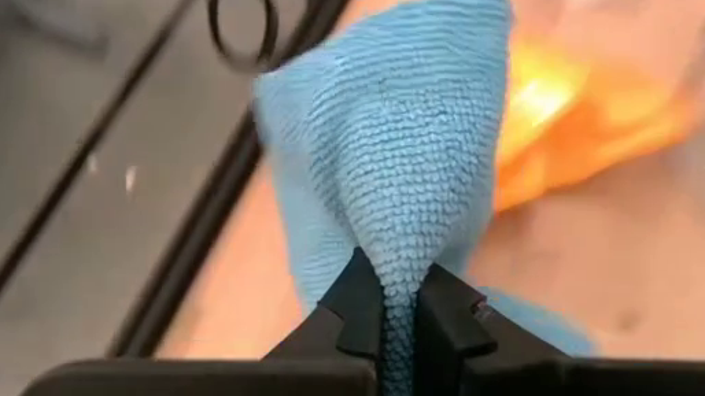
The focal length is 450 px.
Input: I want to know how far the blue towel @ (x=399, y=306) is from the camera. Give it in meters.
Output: 0.084 m from the camera.
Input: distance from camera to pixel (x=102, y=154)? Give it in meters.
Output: Roughly 1.521 m.
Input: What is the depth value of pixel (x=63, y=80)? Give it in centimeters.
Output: 169.3 cm or so.
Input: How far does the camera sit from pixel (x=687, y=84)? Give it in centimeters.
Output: The depth is 29.3 cm.
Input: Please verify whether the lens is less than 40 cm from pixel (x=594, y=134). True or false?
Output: true
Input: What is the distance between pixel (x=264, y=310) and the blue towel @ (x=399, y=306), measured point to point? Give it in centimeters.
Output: Roughly 23.2 cm in a straight line.
